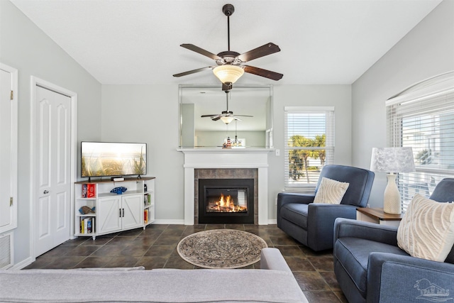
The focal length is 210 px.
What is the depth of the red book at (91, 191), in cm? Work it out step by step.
Edges: (91, 183), (91, 197)
Physical span ≈ 21.1 cm
Apparent span = 197 - 183 = 14 px
Distance from the camera = focal length × physical span / apparent span = 210 × 21.1 / 14 = 316.5 cm
